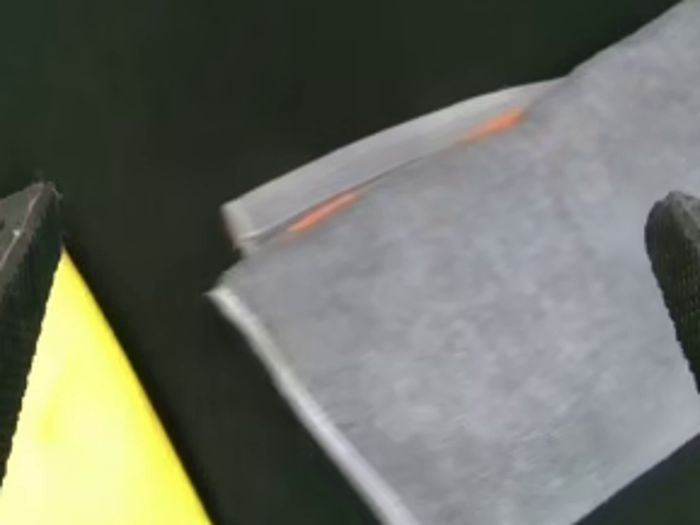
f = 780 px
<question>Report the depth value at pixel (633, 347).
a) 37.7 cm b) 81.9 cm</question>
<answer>a</answer>
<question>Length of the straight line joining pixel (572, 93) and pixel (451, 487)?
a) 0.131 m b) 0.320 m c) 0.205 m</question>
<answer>c</answer>
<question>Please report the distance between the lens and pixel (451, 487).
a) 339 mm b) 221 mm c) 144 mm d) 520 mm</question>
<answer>a</answer>
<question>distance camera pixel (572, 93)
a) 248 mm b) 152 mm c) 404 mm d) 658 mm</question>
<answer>c</answer>
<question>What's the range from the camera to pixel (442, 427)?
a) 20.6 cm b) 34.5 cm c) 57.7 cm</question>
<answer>b</answer>
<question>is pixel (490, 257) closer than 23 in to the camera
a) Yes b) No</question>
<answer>a</answer>
